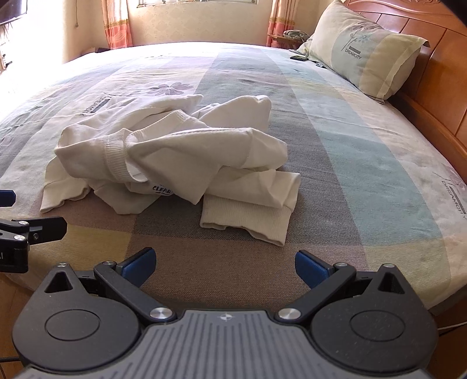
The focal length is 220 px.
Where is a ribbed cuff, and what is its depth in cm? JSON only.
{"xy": [266, 223], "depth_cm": 20.0}
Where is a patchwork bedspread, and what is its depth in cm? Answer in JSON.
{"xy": [380, 196], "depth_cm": 24.7}
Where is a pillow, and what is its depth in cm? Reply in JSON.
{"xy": [375, 58], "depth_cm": 51.0}
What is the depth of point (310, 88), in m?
0.531
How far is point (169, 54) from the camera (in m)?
0.770
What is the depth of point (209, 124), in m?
0.234
